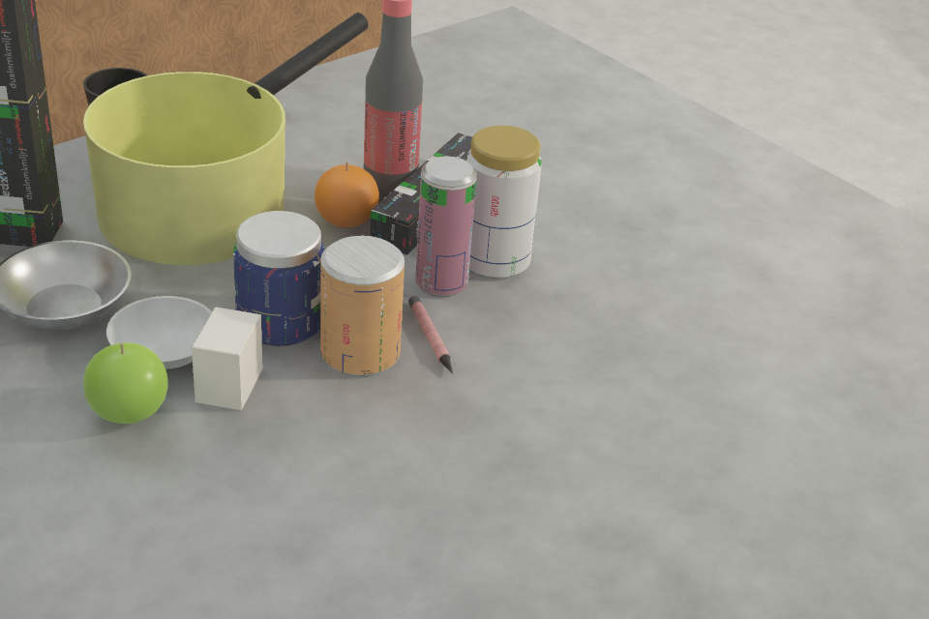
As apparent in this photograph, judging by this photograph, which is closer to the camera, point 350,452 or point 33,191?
point 350,452

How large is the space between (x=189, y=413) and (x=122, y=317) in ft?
0.434

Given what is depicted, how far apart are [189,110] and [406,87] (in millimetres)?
251

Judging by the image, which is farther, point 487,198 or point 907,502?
point 487,198

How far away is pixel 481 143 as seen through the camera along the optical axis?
1.326 m

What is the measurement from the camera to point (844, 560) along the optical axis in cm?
110.5

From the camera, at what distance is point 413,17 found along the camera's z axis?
3747 millimetres

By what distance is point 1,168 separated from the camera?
1331mm

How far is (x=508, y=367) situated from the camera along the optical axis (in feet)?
4.192

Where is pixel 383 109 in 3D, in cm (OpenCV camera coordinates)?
(-8.4, -20.7, 142.2)

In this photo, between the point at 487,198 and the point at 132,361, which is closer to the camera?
the point at 132,361

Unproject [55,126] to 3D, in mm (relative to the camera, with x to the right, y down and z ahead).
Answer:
(-549, -246, 1844)

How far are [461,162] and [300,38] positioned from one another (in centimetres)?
82.2

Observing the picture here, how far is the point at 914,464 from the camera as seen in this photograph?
120.4 cm

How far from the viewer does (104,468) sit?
1135 millimetres

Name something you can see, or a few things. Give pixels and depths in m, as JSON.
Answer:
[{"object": "jar", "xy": [504, 199], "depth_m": 1.330}, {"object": "pot", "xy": [194, 134], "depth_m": 1.504}]

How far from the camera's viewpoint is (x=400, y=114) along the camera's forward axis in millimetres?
1425

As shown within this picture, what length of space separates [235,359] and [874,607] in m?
0.557
